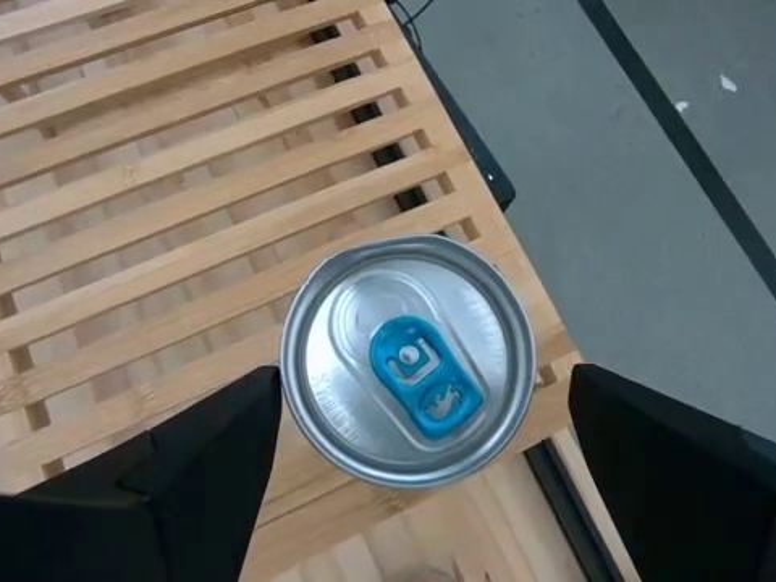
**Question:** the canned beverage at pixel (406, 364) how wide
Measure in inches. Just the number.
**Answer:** 2.0

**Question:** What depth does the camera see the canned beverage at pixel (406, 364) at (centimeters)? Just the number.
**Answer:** 10.5

